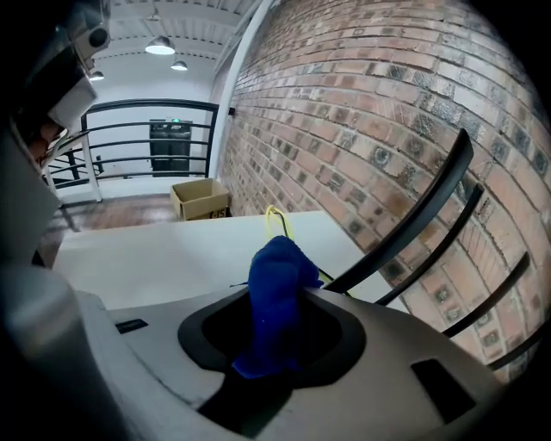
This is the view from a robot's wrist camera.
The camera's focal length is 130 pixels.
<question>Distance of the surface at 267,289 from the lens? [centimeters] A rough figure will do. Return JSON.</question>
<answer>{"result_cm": 9}</answer>
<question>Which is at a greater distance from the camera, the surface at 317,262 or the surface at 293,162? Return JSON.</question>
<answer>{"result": "surface at 293,162"}</answer>
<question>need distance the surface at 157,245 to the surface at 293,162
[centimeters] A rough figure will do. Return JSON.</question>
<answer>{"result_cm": 50}</answer>
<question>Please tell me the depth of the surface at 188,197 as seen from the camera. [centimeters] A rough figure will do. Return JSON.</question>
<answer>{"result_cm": 108}</answer>
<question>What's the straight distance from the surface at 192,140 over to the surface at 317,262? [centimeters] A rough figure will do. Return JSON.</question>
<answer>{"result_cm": 160}</answer>
